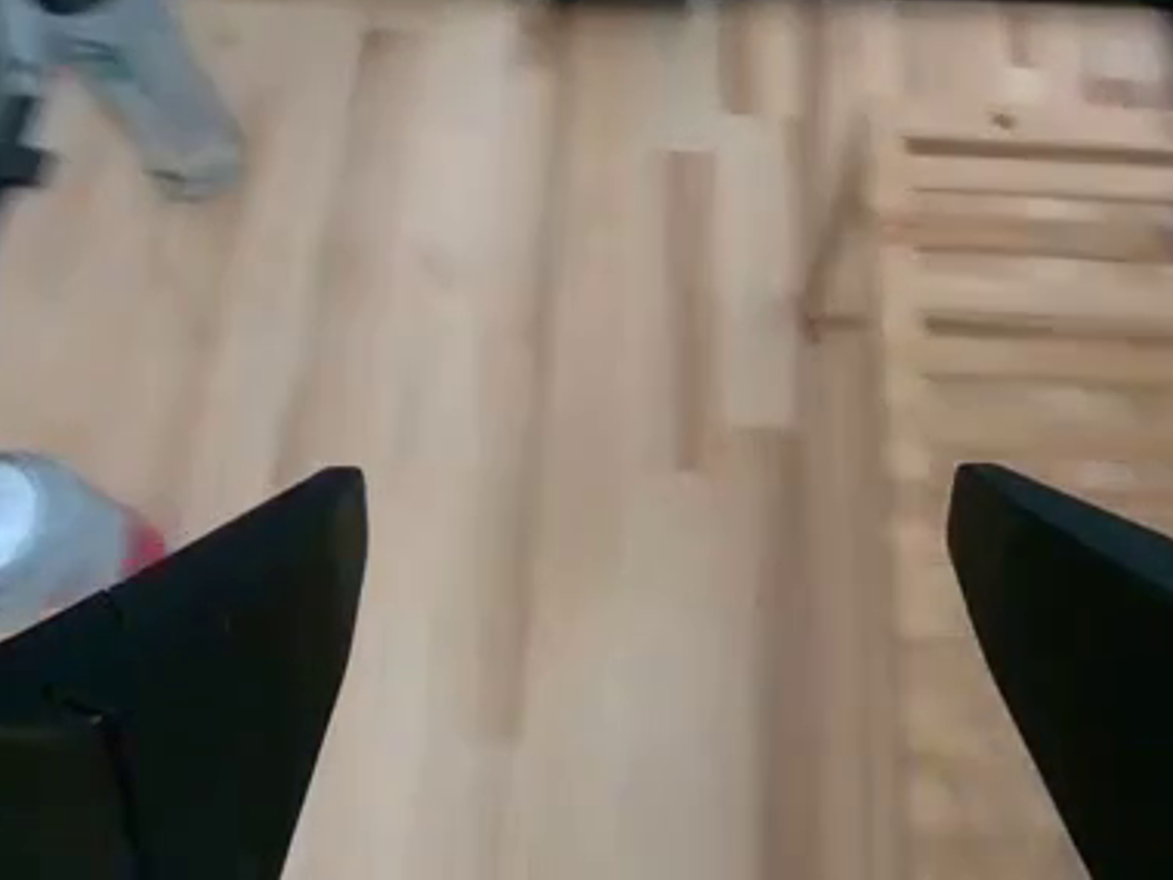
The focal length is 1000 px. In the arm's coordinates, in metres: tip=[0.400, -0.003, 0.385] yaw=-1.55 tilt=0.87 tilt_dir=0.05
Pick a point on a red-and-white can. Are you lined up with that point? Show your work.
Red-and-white can: pixel (23, 538)
Going straight down, the gripper lands at: (618, 790)
Offset right in the picture: about -0.232 m
Offset up in the picture: about 0.078 m
Picture right, in the arm's axes = (cos(yaw), sin(yaw)) = (cos(-1.55), sin(-1.55)) = (0.021, -1.000)
Picture up, in the arm's axes = (-sin(yaw), cos(yaw)) = (1.000, 0.021)
Move = offset right * picture right + offset up * picture up = -0.232 * (0.021, -1.000) + 0.078 * (1.000, 0.021) = (0.073, 0.234) m
Target = tip + move = (0.400, -0.003) + (0.073, 0.234) = (0.473, 0.231) m
Distance to move = sqrt(0.073^2 + 0.234^2) = 0.245 m
Lined up (within 0.02 m)? 0.245 >= 0.02, so no
